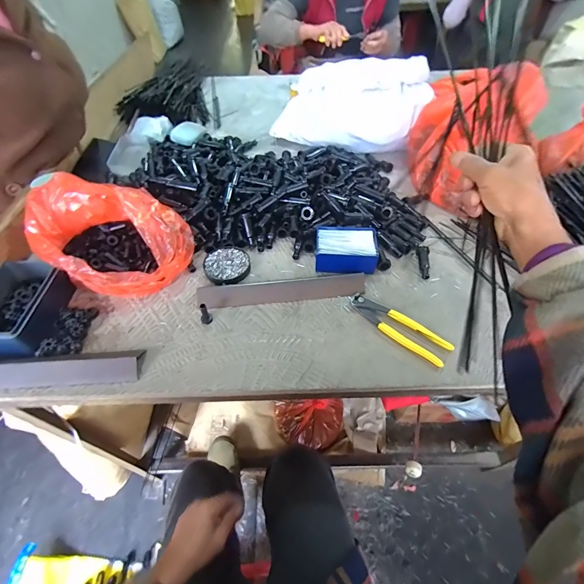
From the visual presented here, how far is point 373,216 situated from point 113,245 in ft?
1.659

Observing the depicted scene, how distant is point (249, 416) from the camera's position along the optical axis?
43.26 inches

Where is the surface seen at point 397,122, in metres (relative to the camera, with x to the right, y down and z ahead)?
(0.269, -0.433, 0.820)

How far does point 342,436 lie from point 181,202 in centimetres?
92.8

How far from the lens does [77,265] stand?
1.706 ft

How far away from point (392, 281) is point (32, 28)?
819 millimetres

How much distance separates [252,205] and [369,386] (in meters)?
0.401

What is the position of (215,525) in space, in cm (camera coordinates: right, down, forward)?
(-10.5, 32.0, 44.0)

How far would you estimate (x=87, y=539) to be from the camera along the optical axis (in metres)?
1.003

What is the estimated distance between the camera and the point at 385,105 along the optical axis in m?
0.809

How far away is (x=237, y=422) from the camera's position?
109.2 cm

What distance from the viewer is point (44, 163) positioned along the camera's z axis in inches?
25.60

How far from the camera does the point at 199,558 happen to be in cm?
41.3

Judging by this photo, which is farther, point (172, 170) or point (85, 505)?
point (85, 505)

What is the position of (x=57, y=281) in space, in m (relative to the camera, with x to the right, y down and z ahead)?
(-0.391, -0.018, 0.536)

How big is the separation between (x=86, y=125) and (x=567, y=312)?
91.2 cm

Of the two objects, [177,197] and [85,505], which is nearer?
[177,197]

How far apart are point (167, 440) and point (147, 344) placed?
0.793m

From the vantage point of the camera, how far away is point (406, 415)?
3.687 feet

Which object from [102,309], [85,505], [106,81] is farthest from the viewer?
[85,505]

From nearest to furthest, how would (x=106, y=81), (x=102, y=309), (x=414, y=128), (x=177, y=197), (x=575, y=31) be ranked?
(x=102, y=309), (x=177, y=197), (x=414, y=128), (x=106, y=81), (x=575, y=31)

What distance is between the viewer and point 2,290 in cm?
53.9

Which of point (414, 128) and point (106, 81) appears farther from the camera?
point (106, 81)
